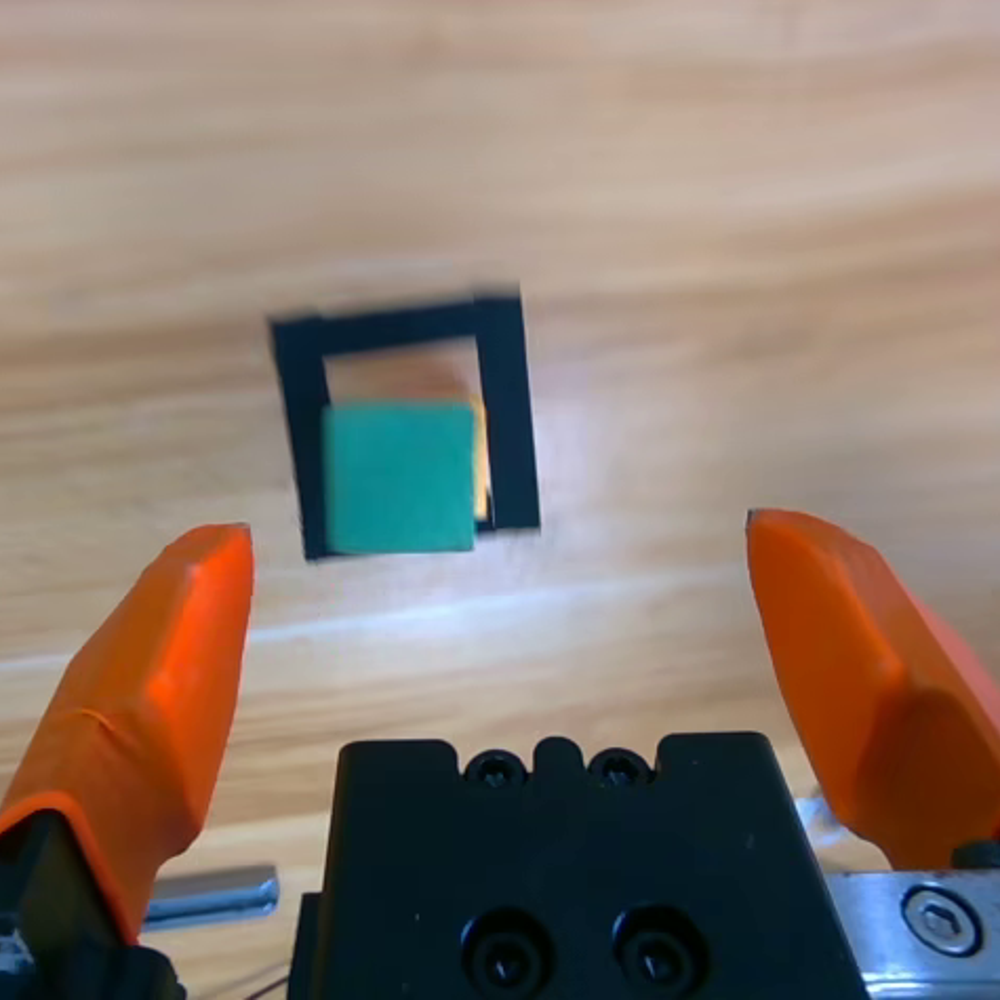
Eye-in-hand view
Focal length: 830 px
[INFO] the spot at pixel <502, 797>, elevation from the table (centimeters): 28
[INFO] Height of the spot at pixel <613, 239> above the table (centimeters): 0
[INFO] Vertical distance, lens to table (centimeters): 35
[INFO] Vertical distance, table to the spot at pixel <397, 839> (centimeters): 28
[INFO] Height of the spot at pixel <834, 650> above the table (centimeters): 25
